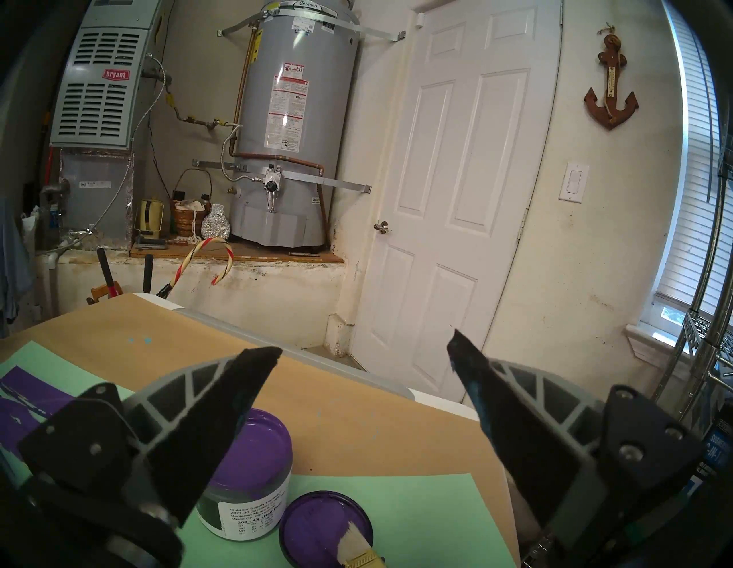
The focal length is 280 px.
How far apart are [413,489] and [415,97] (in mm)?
1549

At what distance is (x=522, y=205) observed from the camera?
90.7 centimetres

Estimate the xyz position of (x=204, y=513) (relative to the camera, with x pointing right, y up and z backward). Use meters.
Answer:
(-0.107, -0.159, -0.151)

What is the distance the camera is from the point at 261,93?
1.376 m

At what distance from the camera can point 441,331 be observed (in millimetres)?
1203

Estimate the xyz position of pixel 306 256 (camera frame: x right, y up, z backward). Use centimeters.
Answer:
(-34.6, 12.4, -167.9)

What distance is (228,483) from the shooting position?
145 millimetres

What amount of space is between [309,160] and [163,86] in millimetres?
781

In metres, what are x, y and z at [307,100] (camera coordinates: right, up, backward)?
(-0.301, 0.946, -1.418)

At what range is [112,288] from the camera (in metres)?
0.948

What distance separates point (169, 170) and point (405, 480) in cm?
206.2

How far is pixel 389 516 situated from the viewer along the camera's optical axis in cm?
21.1

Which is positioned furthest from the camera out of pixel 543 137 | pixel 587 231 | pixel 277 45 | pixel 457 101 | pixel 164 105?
pixel 164 105

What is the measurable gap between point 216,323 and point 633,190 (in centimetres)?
102.5

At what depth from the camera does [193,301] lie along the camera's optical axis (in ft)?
4.295

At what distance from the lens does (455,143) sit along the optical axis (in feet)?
3.738

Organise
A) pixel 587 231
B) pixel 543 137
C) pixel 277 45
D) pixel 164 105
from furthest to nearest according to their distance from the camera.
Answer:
pixel 164 105
pixel 277 45
pixel 543 137
pixel 587 231

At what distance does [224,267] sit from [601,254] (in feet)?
4.905

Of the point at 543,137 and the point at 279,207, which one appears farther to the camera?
the point at 279,207

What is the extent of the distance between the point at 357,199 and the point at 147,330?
4.703 feet

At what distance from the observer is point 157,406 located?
0.207ft

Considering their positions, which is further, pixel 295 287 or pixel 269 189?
pixel 295 287

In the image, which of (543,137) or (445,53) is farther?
(445,53)
